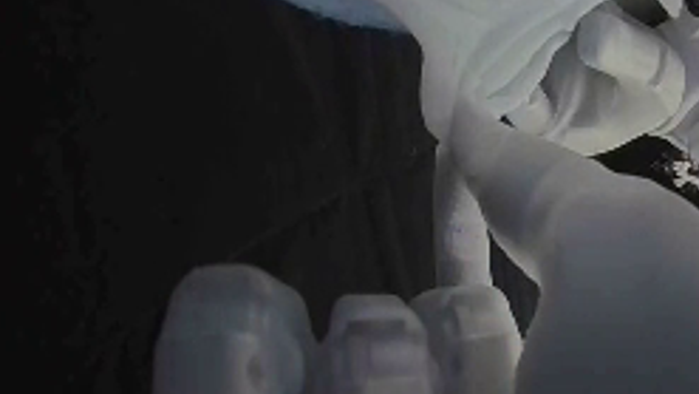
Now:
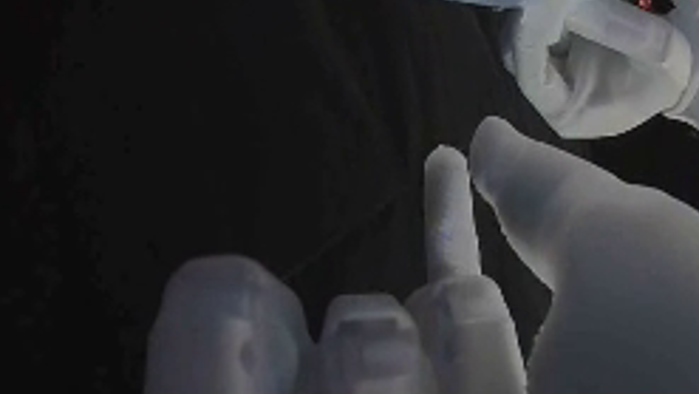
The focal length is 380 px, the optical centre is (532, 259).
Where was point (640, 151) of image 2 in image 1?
hidden
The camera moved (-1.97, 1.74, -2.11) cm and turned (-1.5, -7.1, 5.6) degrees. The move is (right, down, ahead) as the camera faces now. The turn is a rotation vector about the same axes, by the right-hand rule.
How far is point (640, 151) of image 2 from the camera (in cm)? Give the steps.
In image 1: hidden, so can't triangulate
Estimated depth ≈ 302.8 cm
